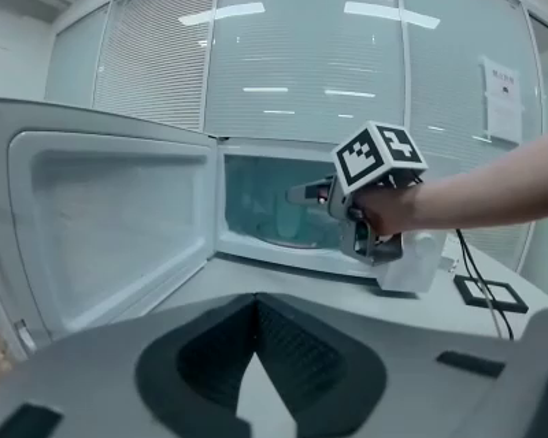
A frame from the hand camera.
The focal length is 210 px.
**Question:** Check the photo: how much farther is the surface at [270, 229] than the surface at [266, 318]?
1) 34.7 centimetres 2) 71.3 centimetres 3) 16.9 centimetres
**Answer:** 1)

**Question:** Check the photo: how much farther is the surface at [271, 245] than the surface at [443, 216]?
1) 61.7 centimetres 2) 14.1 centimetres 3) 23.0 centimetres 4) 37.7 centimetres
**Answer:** 3)

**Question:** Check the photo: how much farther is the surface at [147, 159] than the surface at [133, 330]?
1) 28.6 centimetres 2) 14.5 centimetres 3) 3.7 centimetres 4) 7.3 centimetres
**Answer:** 2)

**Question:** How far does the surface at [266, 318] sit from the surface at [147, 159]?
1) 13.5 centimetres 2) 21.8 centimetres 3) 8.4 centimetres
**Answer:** 2)

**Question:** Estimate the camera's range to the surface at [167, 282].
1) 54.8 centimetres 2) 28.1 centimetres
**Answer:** 2)

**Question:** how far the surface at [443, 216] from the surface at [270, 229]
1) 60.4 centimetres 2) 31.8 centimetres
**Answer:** 2)

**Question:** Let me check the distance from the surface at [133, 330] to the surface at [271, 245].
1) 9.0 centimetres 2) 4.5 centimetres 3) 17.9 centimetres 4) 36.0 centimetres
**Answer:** 4)

